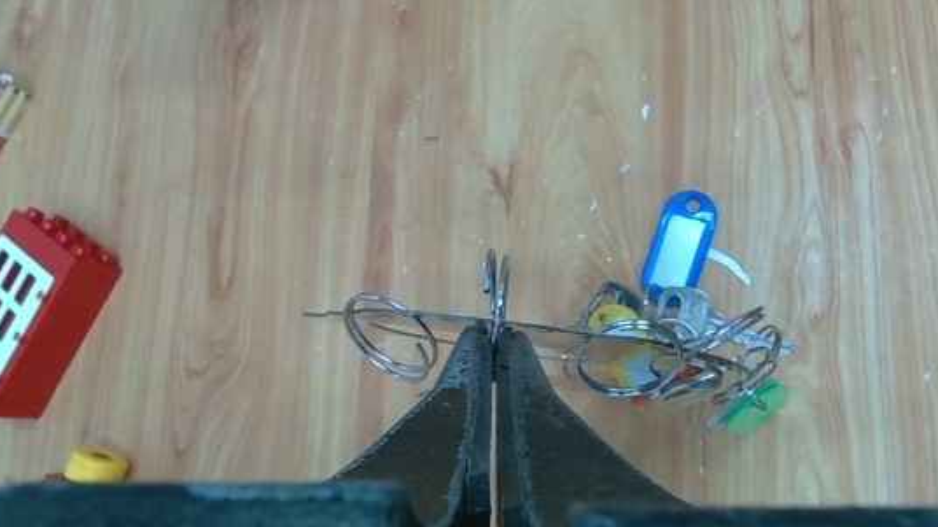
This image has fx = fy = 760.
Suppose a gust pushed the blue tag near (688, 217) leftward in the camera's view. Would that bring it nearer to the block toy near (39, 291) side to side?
Yes.

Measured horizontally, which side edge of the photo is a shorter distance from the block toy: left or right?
Left.

